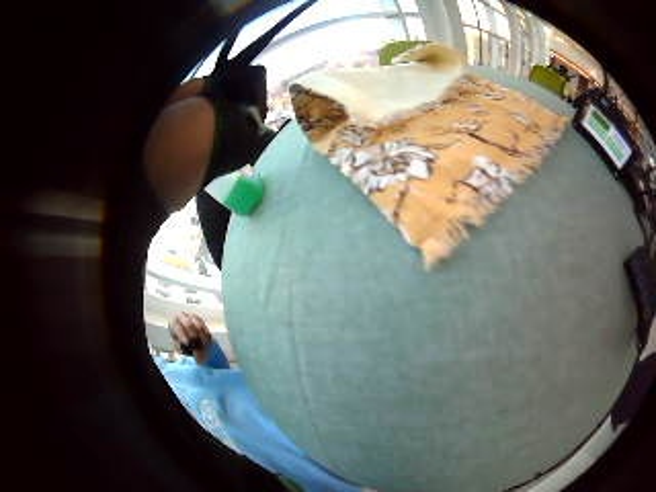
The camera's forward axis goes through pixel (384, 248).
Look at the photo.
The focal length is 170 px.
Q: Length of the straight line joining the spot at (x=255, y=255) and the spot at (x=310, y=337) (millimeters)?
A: 154mm
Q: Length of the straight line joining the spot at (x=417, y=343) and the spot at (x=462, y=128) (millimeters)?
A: 205mm
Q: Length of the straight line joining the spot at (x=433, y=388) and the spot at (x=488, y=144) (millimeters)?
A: 209mm
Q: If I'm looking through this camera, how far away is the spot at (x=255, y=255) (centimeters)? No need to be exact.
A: 19cm
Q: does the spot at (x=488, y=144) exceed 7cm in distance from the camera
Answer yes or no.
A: yes
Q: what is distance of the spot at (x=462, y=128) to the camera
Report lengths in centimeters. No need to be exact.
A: 14cm
